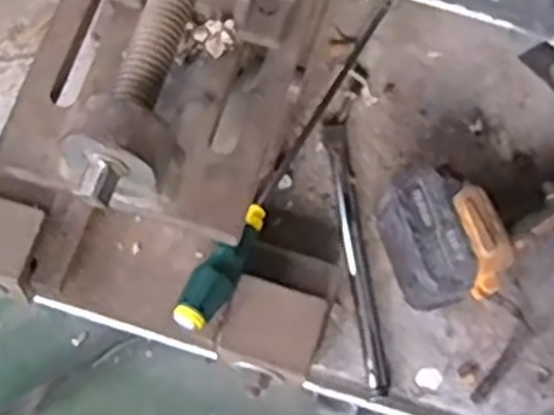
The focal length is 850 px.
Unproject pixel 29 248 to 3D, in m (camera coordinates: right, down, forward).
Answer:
(-0.219, 0.037, 0.744)

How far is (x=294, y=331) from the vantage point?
72.9 cm

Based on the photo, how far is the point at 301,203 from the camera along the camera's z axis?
81.7 centimetres

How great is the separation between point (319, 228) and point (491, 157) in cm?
19.1

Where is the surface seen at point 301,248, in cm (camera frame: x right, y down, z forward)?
(2.3, 3.9, 80.4)

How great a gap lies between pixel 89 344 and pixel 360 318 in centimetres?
60.8

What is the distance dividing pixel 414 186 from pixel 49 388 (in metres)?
0.731

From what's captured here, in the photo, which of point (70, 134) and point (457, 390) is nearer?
point (70, 134)

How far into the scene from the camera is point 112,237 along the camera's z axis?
2.534ft

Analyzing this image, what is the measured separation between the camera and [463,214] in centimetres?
74.8

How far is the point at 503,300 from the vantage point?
76.5 centimetres

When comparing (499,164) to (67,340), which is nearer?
(499,164)

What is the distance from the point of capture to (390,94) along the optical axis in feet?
2.863

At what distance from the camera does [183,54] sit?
1.905 ft

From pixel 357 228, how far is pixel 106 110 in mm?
377

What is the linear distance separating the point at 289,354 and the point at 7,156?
0.301m

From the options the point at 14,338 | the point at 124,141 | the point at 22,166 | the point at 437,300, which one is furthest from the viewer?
the point at 14,338

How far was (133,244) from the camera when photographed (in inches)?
30.34

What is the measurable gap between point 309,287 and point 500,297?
0.168 m

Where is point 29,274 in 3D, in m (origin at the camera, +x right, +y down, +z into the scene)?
(-0.219, 0.059, 0.745)

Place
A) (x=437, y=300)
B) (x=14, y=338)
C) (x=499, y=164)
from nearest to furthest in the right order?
(x=437, y=300), (x=499, y=164), (x=14, y=338)

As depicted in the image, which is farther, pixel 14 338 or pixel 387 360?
pixel 14 338

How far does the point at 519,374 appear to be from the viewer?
2.578ft
